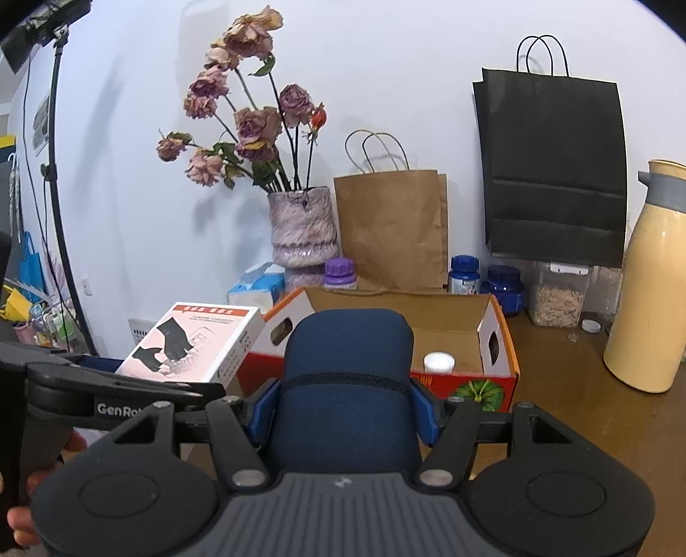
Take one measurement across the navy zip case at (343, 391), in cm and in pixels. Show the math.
Physical span: about 5.0 cm
Endpoints: (279, 393), (410, 389)
Apparent span = sqrt((410 - 279)^2 + (393 - 389)^2) = 131 px
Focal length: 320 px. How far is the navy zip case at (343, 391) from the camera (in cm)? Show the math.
Depth = focal length * physical span / apparent span = 320 * 5.0 / 131 = 12.2 cm
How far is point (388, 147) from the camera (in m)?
0.573
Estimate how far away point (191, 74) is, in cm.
62.1
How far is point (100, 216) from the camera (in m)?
0.951
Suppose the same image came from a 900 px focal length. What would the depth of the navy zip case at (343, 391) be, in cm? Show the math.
Depth = focal length * physical span / apparent span = 900 * 5.0 / 131 = 34.4 cm
